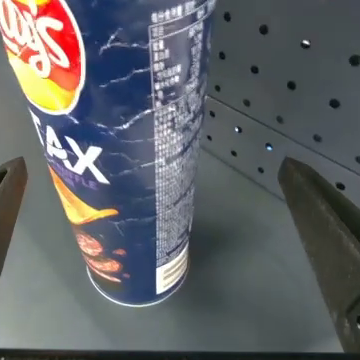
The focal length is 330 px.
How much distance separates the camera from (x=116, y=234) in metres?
0.136

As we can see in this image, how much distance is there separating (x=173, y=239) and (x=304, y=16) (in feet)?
0.425

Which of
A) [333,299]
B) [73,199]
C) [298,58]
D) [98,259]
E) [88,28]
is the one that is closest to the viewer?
[88,28]

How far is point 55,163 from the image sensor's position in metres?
0.115

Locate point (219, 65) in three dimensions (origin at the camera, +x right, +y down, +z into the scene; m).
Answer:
(0.026, -0.077, 0.231)

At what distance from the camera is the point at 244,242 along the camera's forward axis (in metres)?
0.234

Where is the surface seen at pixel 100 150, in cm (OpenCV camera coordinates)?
(-2.4, -0.9, 9.7)

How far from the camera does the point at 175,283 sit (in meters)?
0.197

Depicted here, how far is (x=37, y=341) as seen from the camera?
0.181m

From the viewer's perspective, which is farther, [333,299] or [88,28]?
[333,299]

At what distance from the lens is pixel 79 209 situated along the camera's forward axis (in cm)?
13.0

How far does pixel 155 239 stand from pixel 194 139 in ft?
0.164

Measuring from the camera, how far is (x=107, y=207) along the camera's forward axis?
121 mm

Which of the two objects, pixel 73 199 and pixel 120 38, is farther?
pixel 73 199

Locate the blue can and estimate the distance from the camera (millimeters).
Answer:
[127, 150], 98 millimeters

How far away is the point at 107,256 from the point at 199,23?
10.9cm

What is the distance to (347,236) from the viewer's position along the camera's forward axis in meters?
0.094

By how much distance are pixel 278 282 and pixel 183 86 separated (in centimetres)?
16.3
